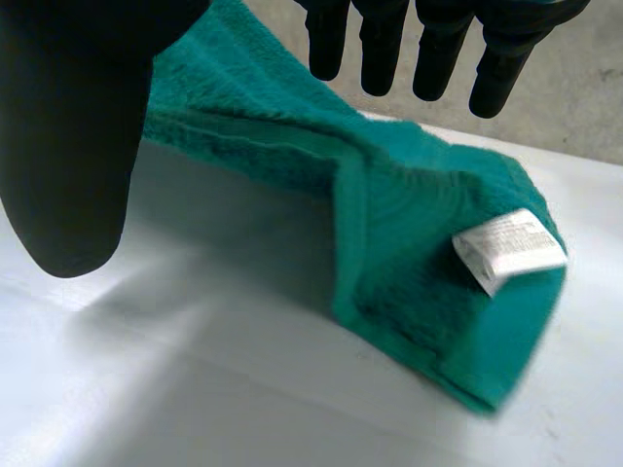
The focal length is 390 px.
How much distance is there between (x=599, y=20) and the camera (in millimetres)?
454

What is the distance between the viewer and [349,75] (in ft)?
1.88

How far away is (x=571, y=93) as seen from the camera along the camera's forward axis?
1.639 feet

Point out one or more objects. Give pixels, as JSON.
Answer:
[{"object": "white label", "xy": [508, 248]}]

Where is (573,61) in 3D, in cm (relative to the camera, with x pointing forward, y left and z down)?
(48.2, -33.8, -21.4)

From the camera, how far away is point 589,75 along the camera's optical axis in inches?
19.03

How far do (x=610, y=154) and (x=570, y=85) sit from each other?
0.11 meters

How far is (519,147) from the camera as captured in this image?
0.53m

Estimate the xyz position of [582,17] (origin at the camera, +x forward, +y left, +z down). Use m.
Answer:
(0.458, -0.331, -0.257)

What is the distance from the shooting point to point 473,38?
50.7 cm

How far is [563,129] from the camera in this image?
521 mm

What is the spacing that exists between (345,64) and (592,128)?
0.35 metres

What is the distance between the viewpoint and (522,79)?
512 millimetres
